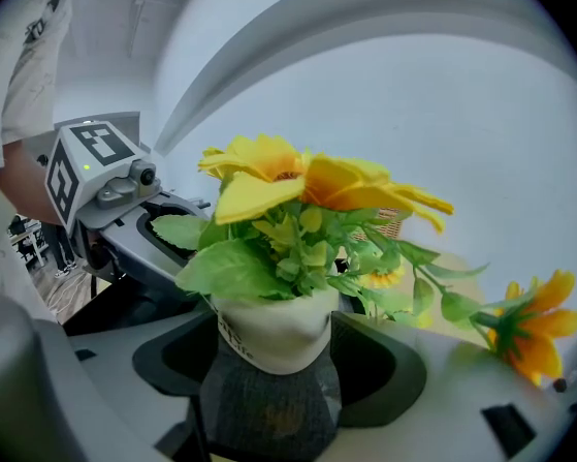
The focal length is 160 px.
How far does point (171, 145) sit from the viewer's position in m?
1.52

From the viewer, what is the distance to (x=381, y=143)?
0.36m

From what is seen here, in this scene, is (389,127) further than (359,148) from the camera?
No

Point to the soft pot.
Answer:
(276, 328)

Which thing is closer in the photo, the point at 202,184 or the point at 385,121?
the point at 385,121

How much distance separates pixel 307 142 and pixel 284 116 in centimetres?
14.9

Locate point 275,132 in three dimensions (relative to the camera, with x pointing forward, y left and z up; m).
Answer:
(0.567, 0.048, 0.390)

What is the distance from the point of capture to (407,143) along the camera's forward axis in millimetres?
319

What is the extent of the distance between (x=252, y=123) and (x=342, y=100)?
41.6cm

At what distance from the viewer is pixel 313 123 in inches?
18.17

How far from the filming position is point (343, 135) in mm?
418

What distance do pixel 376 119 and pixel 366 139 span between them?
0.06 metres

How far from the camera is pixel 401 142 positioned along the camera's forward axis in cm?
32.8

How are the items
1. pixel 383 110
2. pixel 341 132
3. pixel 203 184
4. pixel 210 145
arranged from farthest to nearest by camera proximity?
pixel 203 184 > pixel 210 145 > pixel 341 132 > pixel 383 110

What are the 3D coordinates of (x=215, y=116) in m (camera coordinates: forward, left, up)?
(0.796, 0.441, 0.723)

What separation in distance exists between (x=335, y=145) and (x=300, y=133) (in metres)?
0.14

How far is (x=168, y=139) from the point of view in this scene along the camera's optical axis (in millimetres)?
1493

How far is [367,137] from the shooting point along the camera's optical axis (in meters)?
0.38
